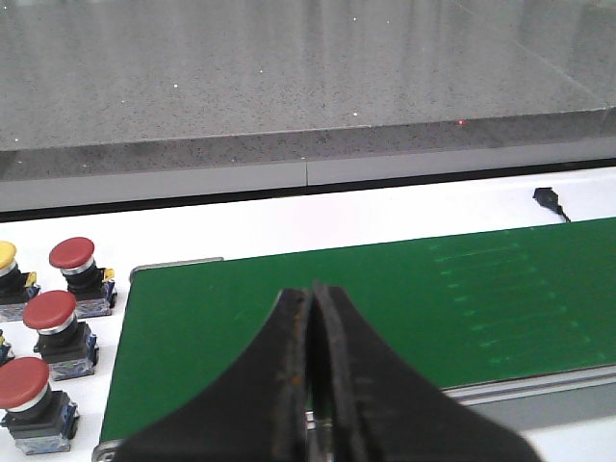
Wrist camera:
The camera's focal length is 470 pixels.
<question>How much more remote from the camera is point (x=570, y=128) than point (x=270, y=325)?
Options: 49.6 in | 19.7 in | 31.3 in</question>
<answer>19.7 in</answer>
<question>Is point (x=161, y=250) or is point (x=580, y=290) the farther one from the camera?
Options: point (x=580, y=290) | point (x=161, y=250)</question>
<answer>point (x=161, y=250)</answer>
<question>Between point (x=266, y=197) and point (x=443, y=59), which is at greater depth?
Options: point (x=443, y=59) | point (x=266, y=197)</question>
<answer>point (x=443, y=59)</answer>
